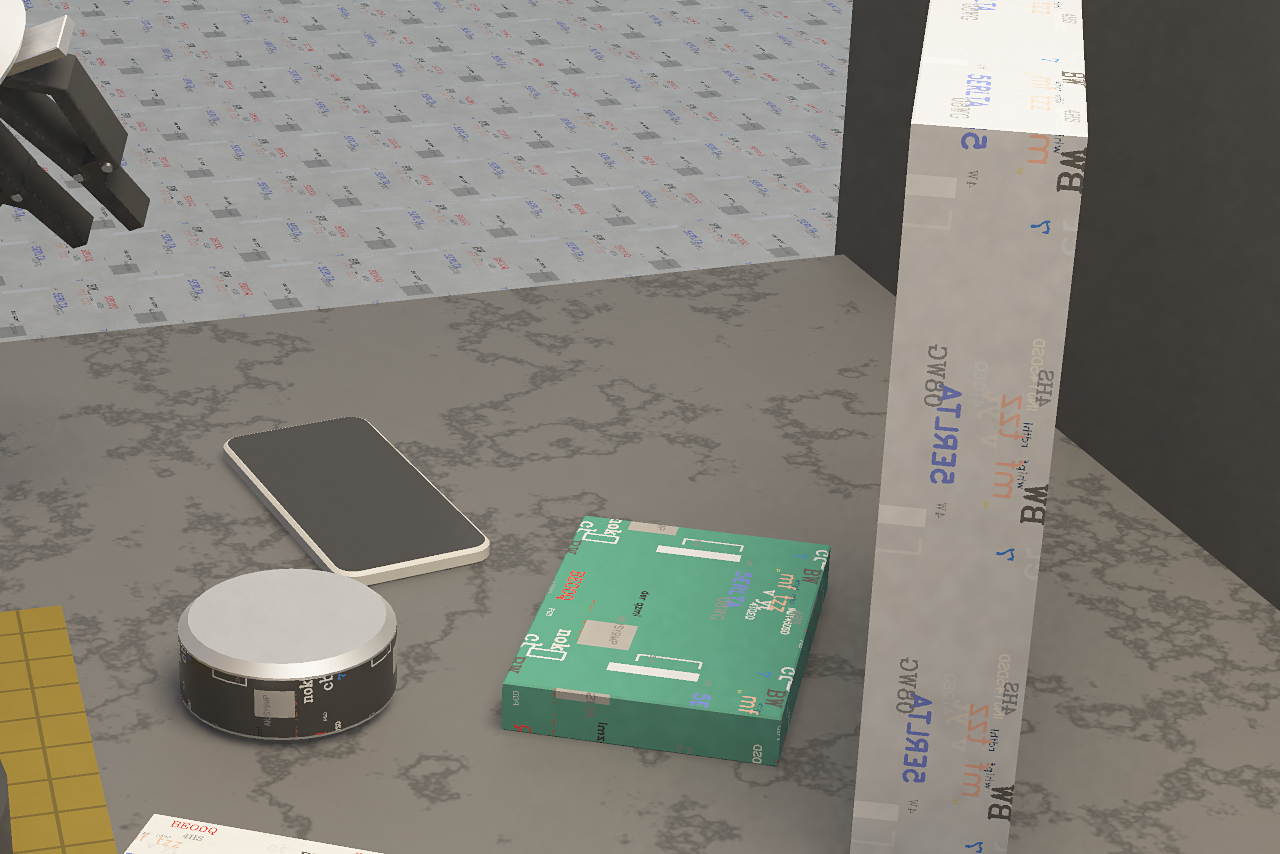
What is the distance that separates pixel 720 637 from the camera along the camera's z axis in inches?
40.75

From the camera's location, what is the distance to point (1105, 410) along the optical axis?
4.062 feet

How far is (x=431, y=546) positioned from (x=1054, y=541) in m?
0.282

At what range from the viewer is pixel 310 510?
1.155 m

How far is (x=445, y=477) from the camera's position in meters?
1.209

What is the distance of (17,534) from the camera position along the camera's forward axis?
1.141 meters

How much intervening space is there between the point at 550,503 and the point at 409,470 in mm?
67

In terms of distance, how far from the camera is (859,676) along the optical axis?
3.460 feet

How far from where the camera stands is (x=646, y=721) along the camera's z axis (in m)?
0.992

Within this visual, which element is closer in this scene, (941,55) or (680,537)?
(941,55)

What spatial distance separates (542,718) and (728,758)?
0.074 meters

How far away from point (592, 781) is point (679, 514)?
0.756ft

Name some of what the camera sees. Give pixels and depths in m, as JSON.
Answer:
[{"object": "can", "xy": [287, 655], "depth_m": 0.983}]

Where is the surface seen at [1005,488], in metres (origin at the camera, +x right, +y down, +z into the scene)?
(0.120, 0.020, 0.851)

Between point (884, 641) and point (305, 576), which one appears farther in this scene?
point (305, 576)

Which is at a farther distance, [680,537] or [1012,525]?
[680,537]

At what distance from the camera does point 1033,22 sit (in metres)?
0.913

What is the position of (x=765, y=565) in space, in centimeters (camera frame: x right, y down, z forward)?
(5.3, 5.8, 109.3)
